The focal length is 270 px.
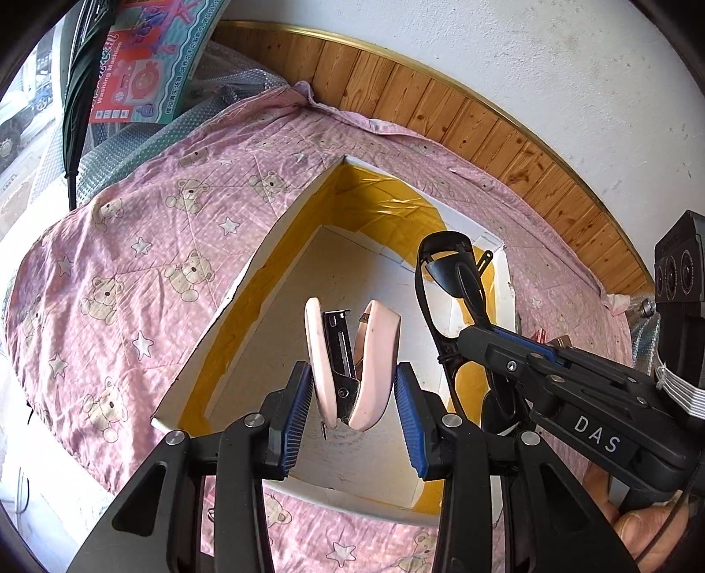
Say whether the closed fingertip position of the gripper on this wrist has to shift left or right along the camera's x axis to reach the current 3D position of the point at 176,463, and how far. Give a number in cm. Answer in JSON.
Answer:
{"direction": "left", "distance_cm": 4.8}

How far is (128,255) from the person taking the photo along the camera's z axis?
250mm

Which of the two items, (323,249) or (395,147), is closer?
(323,249)

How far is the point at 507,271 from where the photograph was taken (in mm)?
257

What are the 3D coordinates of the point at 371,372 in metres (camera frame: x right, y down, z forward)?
(0.008, 0.030, 0.108)

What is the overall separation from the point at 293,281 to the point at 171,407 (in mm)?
214

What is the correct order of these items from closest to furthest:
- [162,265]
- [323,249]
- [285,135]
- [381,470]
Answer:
1. [381,470]
2. [162,265]
3. [323,249]
4. [285,135]

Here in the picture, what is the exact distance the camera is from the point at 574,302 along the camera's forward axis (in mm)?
552

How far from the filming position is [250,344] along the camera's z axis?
0.258 metres

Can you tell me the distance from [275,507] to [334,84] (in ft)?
2.650

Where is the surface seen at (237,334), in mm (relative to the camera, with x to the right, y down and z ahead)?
(-98, 31, 217)

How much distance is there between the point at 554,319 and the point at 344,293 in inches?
18.71

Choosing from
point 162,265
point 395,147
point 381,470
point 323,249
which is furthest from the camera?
point 395,147

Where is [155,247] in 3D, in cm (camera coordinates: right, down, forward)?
(-24.9, -6.4, 27.3)

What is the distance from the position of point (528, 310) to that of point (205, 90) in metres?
0.838

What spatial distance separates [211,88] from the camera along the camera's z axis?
0.412 meters

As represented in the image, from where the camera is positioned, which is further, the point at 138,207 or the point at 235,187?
the point at 235,187

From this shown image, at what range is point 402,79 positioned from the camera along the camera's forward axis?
480 mm

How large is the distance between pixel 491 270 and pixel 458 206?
0.977ft

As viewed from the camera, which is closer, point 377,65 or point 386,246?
point 386,246

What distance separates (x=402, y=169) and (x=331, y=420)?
54.0 cm

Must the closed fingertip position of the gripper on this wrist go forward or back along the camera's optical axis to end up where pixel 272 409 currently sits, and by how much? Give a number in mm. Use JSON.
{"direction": "back", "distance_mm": 47}

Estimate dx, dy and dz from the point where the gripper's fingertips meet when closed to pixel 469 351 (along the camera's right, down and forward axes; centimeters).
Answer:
(6.5, -0.5, 0.9)

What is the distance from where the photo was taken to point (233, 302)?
0.582 feet

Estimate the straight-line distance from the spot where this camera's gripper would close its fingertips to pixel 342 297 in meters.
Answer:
0.196

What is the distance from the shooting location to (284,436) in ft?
0.236

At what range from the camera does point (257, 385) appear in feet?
0.788
